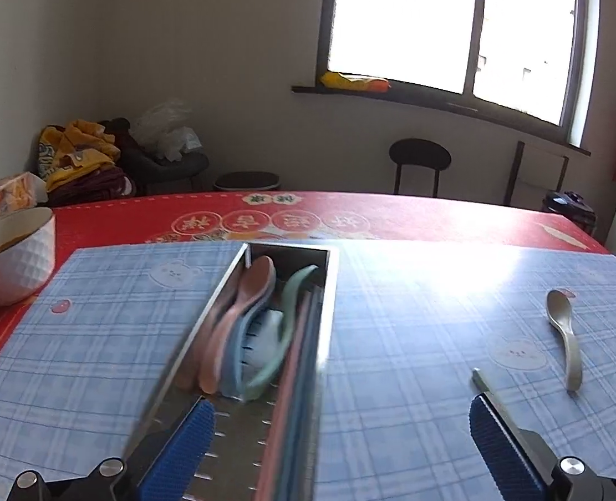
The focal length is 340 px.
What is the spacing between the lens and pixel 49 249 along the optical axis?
327 mm

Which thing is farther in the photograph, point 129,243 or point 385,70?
point 385,70

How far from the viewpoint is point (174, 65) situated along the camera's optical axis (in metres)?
1.078

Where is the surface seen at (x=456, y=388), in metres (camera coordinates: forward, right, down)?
(0.224, 0.112, 0.102)

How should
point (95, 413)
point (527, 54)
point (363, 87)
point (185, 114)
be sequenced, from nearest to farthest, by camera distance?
point (95, 413) < point (185, 114) < point (363, 87) < point (527, 54)

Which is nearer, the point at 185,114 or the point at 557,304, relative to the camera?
the point at 557,304

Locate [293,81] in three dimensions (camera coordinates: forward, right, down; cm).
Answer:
(117.0, -6.5, -63.4)

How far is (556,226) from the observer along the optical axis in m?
0.611

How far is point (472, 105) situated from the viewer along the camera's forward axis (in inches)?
53.05

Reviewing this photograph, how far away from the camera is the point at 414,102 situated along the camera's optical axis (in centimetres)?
123.1

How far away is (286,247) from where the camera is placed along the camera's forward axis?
0.332m

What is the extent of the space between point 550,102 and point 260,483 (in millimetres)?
2045

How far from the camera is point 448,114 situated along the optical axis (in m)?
1.267

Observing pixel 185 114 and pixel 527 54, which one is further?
pixel 527 54

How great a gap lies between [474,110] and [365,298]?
1326 mm

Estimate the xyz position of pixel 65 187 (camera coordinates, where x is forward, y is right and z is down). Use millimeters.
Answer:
(639, -563, -167)

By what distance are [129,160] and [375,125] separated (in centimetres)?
89.3

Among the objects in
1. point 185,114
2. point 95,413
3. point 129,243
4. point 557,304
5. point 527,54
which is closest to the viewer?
point 95,413

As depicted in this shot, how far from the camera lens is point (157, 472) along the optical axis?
0.215 feet

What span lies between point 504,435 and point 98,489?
10.5cm

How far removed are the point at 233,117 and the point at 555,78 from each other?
165.3 centimetres

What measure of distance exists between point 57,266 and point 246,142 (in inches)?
38.51

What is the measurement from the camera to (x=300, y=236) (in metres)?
0.452
